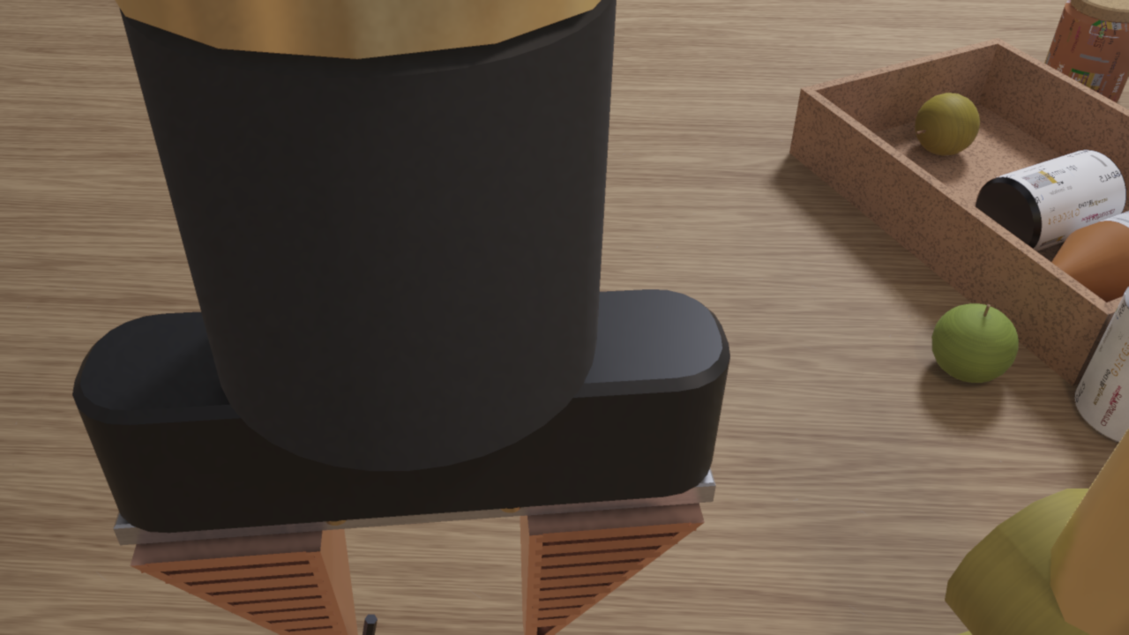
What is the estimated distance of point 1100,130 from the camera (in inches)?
37.83

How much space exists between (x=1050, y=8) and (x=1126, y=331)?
0.78 metres

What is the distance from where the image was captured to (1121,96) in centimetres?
110.9

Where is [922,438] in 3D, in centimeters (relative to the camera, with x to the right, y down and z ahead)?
(26.6, 9.0, 72.3)

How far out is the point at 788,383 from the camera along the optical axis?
0.77 metres

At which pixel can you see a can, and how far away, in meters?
[1054,197], 0.836 meters

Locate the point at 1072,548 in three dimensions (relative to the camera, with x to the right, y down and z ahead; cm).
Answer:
(22.2, 10.1, 42.5)

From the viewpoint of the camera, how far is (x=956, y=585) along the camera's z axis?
477 mm

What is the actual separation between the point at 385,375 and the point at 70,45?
127.1cm

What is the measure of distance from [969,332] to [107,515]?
2.094 ft

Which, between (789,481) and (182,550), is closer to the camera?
(182,550)

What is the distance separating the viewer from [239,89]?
4.45 inches

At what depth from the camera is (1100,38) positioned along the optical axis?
3.373ft

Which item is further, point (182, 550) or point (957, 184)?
point (957, 184)

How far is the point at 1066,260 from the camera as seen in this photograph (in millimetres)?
798

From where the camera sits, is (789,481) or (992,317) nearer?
(789,481)

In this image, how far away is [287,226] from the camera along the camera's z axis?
12.4 centimetres

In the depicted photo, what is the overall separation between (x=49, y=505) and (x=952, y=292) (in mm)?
736
